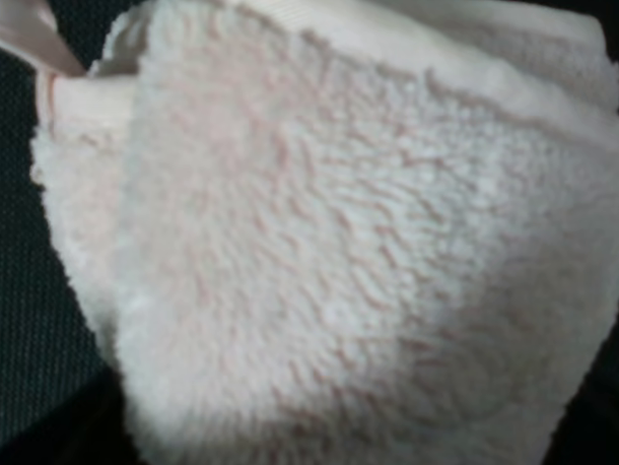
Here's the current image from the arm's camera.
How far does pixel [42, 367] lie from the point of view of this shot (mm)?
165 millimeters
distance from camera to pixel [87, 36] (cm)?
14.4 centimeters
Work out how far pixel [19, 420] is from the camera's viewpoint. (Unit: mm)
168 millimeters
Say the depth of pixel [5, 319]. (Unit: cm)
16.1 centimeters
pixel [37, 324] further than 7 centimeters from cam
yes
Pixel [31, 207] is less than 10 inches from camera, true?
yes
